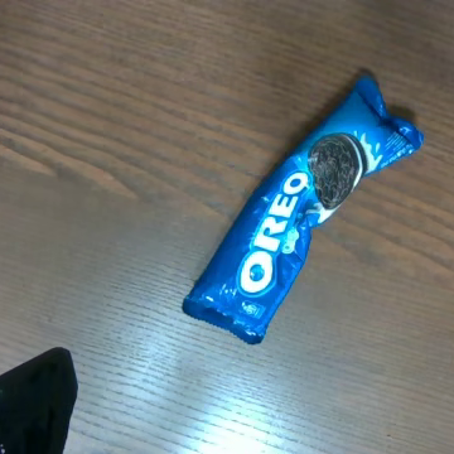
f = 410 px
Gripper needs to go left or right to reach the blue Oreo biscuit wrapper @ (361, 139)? right
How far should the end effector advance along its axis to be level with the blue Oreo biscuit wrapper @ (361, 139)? 18.9 cm
